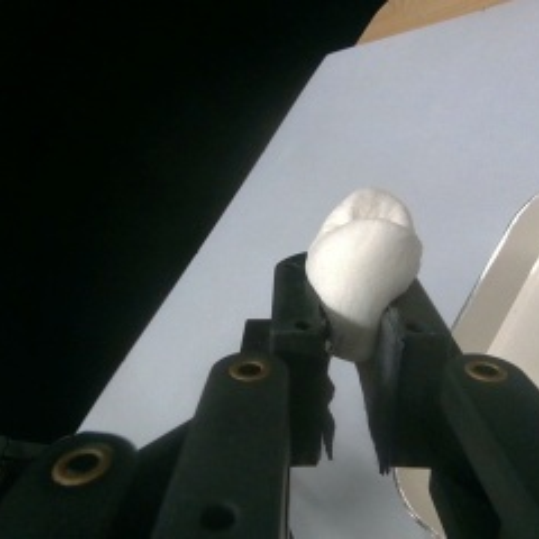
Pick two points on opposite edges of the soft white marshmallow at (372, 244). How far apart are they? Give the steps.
True span ≈ 2.8 cm
Opposite edges: (329, 321), (398, 200)
Span in the image = √((398 - 329)² + (321 - 200)²) = 139 px
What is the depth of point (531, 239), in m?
0.20
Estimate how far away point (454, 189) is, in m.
0.27
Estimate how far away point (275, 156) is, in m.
0.46
